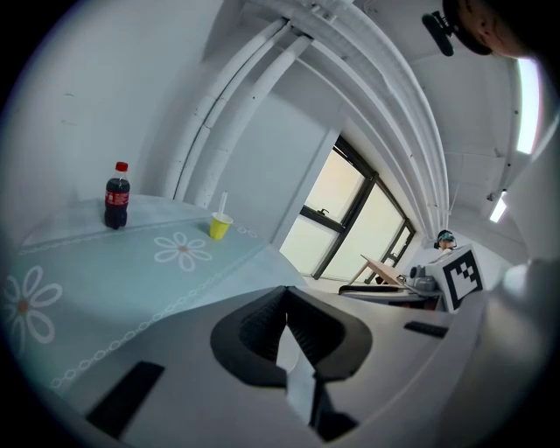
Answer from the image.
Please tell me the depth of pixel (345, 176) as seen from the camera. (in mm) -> roughly 1396mm
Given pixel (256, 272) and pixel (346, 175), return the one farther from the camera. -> pixel (346, 175)
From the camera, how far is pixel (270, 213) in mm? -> roughly 966mm
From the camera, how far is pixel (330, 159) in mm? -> roughly 1256mm
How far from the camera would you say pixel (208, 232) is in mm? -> roughly 437mm
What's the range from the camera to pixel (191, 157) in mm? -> roughly 510mm
